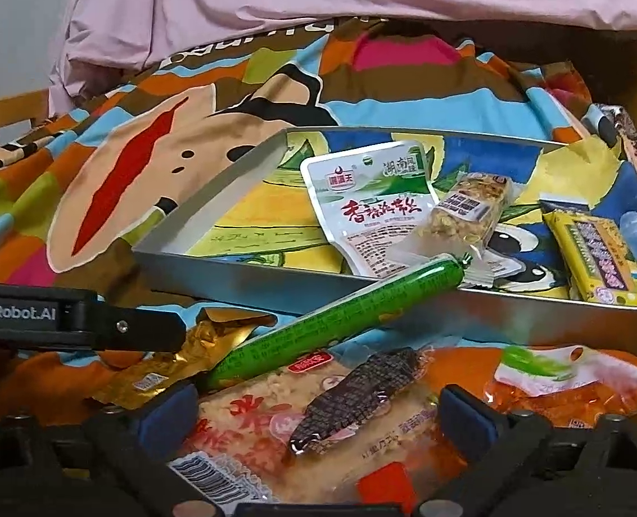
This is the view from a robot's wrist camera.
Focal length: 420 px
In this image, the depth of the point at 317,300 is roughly 23 centimeters.
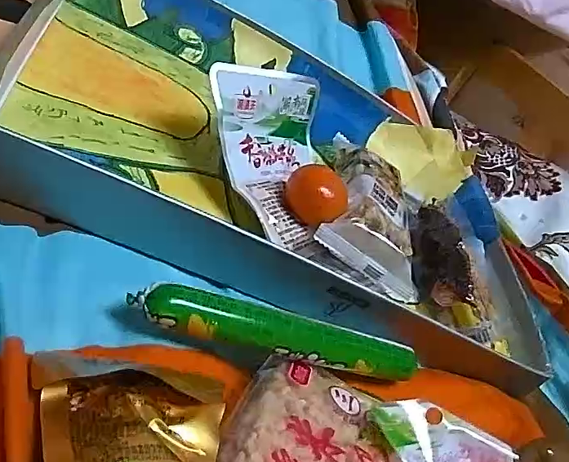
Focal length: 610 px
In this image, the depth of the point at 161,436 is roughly 15 centimeters.
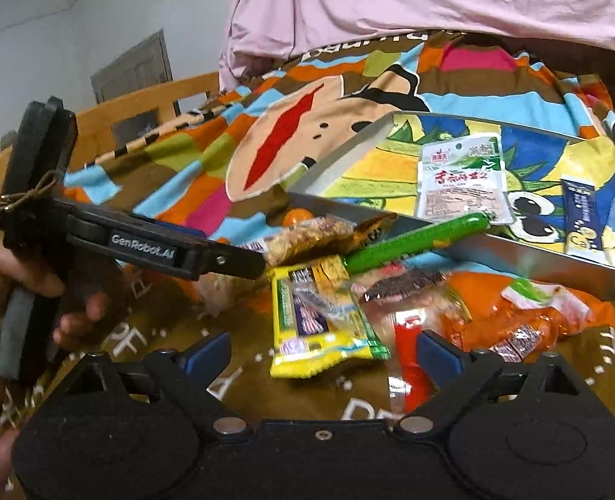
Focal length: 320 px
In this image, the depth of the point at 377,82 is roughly 48 centimeters.
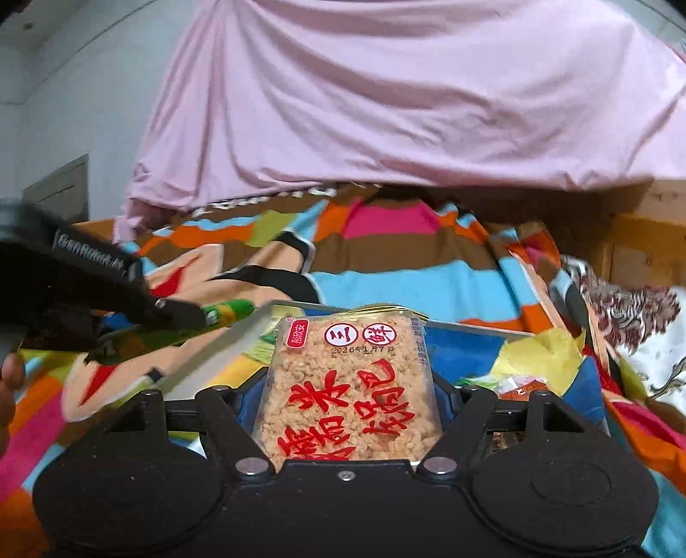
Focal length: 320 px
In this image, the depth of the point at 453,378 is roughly 28 centimeters.
